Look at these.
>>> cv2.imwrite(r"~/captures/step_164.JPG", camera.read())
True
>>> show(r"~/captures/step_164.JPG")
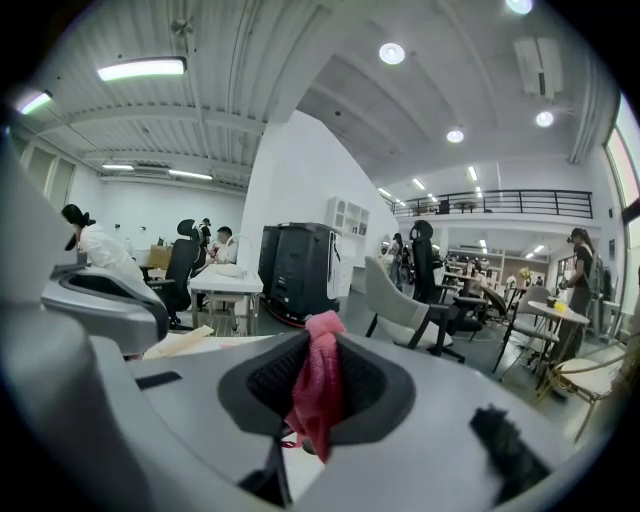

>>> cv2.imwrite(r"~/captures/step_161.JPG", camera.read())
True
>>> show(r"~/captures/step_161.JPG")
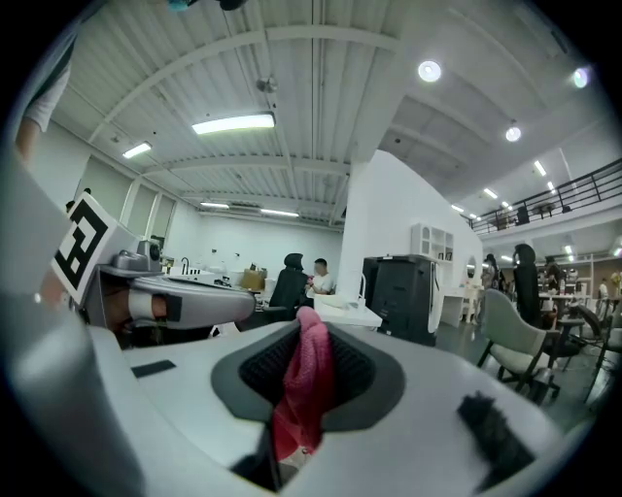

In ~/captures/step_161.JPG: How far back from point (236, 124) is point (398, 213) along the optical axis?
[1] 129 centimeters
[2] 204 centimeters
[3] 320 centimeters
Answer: 1
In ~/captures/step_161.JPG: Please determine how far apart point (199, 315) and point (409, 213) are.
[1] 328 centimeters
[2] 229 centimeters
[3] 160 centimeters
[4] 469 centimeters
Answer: 1
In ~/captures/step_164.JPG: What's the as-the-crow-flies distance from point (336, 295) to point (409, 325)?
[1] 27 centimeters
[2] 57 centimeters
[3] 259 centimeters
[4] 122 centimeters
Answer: 4
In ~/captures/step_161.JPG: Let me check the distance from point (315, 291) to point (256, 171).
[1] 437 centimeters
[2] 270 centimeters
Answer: 2
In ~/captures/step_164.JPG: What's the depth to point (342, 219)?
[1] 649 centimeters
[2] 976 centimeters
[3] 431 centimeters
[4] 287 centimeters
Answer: 4
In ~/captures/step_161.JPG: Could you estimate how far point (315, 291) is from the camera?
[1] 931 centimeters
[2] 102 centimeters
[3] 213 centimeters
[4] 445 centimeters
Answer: 3
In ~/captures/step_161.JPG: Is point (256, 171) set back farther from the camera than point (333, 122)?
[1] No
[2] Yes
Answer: 2
